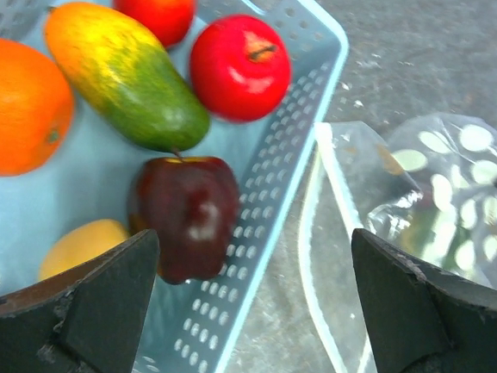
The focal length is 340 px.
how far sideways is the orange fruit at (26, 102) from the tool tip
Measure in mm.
Left: 117 mm.
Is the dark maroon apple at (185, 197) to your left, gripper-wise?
Yes.
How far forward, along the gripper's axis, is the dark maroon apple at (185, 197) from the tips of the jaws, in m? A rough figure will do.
0.04 m.
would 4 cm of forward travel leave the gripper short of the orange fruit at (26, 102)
Yes.
